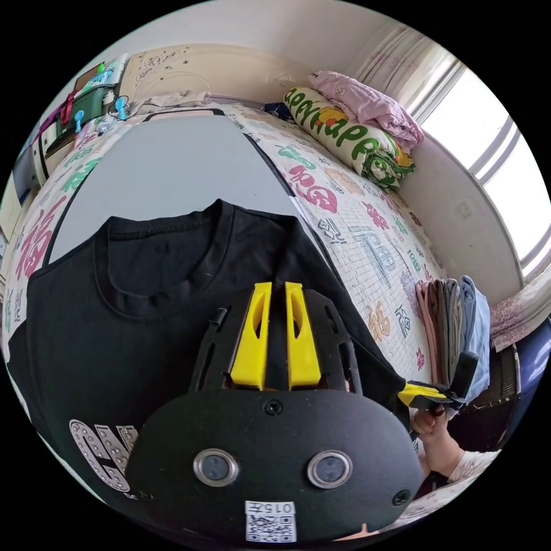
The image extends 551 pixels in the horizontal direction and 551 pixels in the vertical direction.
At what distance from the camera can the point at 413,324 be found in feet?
1.492

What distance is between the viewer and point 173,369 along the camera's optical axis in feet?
0.579

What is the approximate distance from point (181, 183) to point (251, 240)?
264 mm

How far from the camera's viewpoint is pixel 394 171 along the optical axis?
1076 mm

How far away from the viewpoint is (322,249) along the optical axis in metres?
0.403

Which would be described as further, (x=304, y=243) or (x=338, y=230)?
(x=338, y=230)

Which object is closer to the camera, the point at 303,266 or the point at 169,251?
the point at 169,251

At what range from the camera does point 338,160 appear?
1040 millimetres

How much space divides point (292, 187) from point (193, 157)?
0.358m

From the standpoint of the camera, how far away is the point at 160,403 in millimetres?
146

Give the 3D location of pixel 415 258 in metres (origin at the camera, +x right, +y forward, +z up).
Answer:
(0.835, 0.759, 0.138)

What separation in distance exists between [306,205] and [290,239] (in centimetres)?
22.4

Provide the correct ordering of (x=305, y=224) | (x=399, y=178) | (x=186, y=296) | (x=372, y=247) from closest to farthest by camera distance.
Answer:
(x=186, y=296) → (x=305, y=224) → (x=372, y=247) → (x=399, y=178)

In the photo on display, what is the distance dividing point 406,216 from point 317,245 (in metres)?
1.412

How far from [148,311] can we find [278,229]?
0.290 m

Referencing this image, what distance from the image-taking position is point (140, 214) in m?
0.256

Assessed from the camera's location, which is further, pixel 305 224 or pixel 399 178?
pixel 399 178

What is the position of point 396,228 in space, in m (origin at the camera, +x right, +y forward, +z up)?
(0.744, 0.815, 0.332)

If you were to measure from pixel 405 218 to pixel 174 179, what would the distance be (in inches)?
63.48

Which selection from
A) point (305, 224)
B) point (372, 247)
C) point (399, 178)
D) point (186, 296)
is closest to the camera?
point (186, 296)

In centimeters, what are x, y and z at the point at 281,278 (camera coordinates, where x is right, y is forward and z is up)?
(0.8, 28.8, 0.6)

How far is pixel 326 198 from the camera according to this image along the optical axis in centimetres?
56.8

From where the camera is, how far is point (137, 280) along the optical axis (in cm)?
20.3
